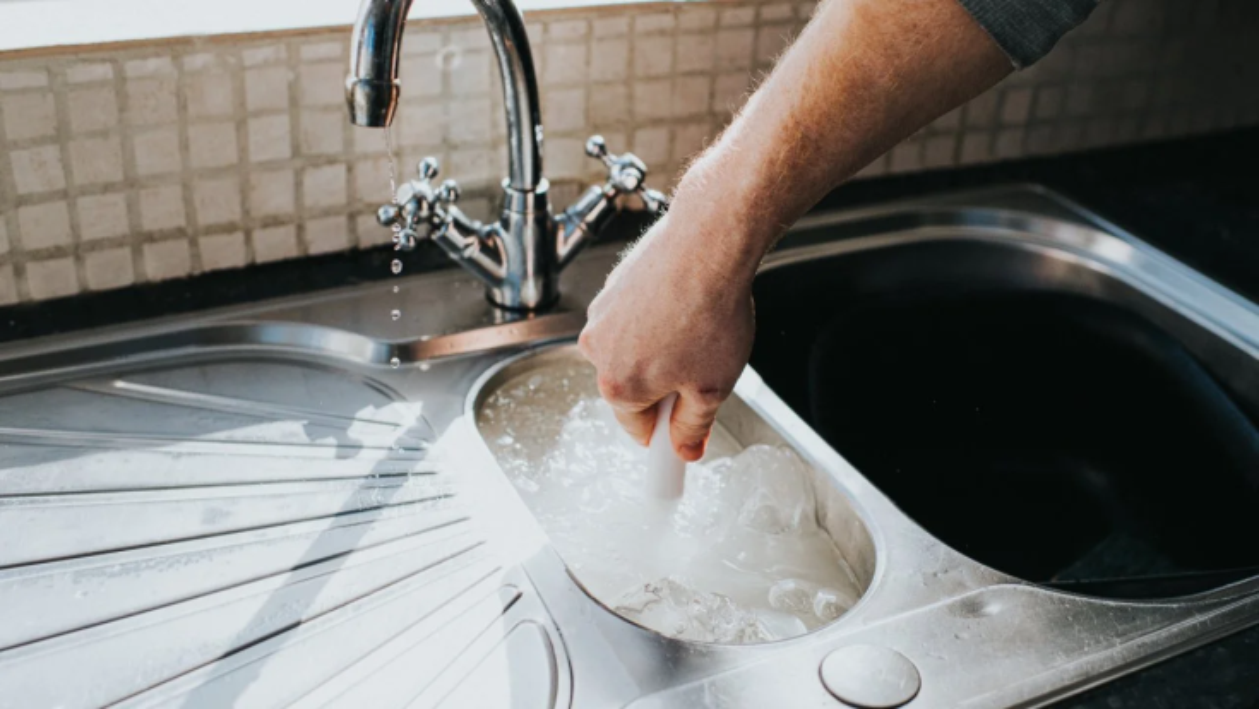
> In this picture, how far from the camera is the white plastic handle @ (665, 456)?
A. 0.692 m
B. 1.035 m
B
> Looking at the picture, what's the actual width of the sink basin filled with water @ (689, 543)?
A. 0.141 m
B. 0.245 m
A
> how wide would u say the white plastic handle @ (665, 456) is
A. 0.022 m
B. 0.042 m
A
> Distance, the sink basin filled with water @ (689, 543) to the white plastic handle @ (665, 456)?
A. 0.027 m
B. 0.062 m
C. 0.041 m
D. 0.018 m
B
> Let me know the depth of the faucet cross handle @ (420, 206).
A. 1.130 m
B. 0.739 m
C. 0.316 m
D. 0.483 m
A
